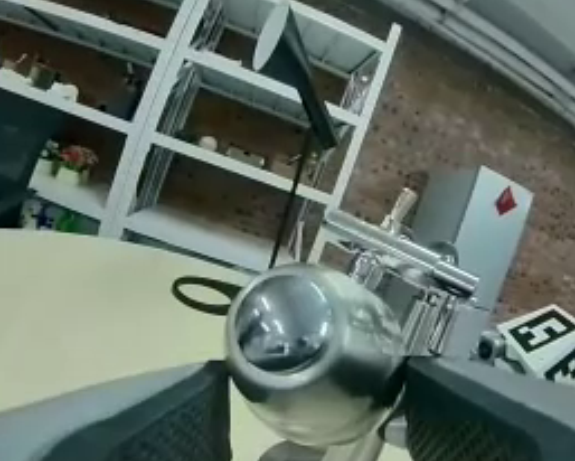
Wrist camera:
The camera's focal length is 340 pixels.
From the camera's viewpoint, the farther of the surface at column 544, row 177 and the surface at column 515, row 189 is the surface at column 544, row 177.
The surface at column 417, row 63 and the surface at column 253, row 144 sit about 1.34 m from each other.
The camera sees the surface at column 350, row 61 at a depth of 1.86 m.
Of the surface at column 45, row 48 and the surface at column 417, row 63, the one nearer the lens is the surface at column 45, row 48.
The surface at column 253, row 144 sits 2.11 m from the camera.
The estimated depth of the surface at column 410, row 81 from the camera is 2.20 m.
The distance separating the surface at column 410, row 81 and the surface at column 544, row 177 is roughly 1.58 m.
